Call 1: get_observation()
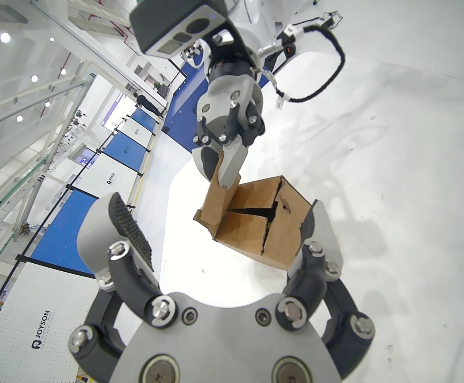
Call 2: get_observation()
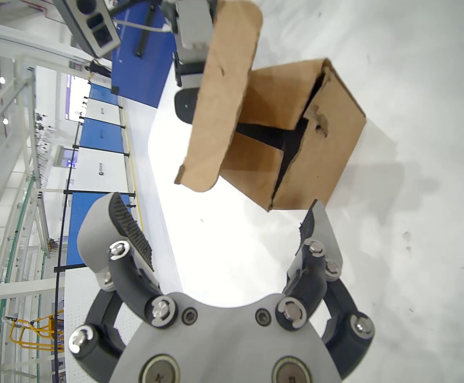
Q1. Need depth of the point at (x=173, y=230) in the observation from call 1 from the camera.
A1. It's roughly 0.469 metres from the lens.

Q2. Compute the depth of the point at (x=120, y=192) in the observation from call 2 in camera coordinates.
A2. Around 3.485 metres.

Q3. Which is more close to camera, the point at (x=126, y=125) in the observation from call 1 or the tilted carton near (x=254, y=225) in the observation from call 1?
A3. The tilted carton near (x=254, y=225) in the observation from call 1, I think.

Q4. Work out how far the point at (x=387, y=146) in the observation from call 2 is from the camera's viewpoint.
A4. It's about 0.121 metres away.

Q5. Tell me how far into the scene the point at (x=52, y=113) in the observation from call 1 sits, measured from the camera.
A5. The point at (x=52, y=113) in the observation from call 1 sits about 5.444 metres away.

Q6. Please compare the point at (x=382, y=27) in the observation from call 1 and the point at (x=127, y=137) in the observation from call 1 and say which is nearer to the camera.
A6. Closer: the point at (x=382, y=27) in the observation from call 1

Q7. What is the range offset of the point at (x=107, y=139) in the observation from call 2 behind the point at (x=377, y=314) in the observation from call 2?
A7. My estimate is 4.056 metres.

